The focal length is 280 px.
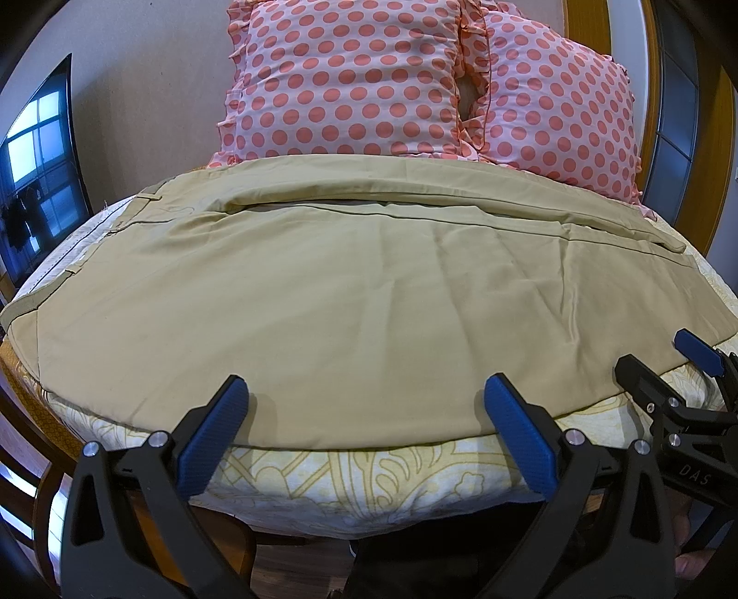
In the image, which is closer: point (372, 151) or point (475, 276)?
point (475, 276)

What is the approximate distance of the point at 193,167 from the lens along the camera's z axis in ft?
1.918

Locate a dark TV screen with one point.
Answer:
(41, 152)

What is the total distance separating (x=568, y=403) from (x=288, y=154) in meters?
0.528

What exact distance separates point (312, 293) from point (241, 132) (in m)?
0.463

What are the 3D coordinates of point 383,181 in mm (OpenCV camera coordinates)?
(16, -122, 274)

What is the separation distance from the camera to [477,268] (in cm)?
19.8

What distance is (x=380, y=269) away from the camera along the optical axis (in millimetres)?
194

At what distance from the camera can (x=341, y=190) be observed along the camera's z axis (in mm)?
271

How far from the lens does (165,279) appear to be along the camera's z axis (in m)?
0.182

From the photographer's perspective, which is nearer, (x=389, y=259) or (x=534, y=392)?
(x=534, y=392)

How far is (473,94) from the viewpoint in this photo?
47.5 cm

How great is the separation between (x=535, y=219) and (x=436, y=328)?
9.18 inches

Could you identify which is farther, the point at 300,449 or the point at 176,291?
the point at 176,291

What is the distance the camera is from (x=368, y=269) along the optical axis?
0.635 feet

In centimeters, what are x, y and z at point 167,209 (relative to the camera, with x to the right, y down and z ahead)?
(-26.8, -12.1, 29.5)

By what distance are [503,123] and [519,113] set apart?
4.2 cm

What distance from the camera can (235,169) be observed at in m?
0.420
